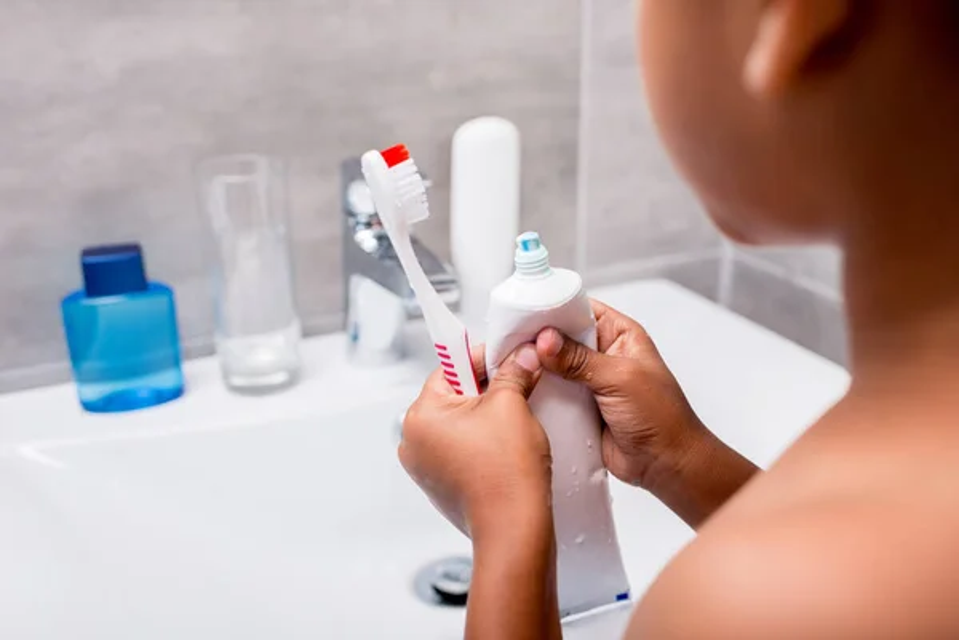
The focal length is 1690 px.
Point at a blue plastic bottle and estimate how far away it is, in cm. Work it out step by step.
Location: (122, 333)
Endpoints: (107, 247), (135, 408)
Size in the image = √((135 - 107)² + (408 - 247)²) = 163 px
True size ≈ 9.9 cm
Distance = focal length · true size / size in the image = 1690 · 9.9 / 163 = 102.6 cm
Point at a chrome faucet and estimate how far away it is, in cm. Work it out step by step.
Location: (381, 277)
Endpoints: (354, 159), (398, 359)
Size in the image = √((398 - 354)² + (359 - 159)²) = 205 px
True size ≈ 12.9 cm
Distance = focal length · true size / size in the image = 1690 · 12.9 / 205 = 106.3 cm
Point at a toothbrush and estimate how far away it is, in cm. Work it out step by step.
Location: (398, 218)
Endpoints: (376, 151), (465, 394)
Size in the image = √((465 - 376)² + (394 - 151)²) = 259 px
True size ≈ 13.1 cm
Distance = focal length · true size / size in the image = 1690 · 13.1 / 259 = 85.5 cm
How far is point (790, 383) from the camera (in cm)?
107.3
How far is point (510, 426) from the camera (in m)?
0.806
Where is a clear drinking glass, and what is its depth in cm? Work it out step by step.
Location: (251, 272)
Endpoints: (240, 156), (264, 391)
Size in the image = √((264 - 240)² + (391 - 156)²) = 236 px
True size ≈ 14.8 cm
Distance = focal length · true size / size in the image = 1690 · 14.8 / 236 = 106.0 cm
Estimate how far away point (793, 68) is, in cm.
66.7
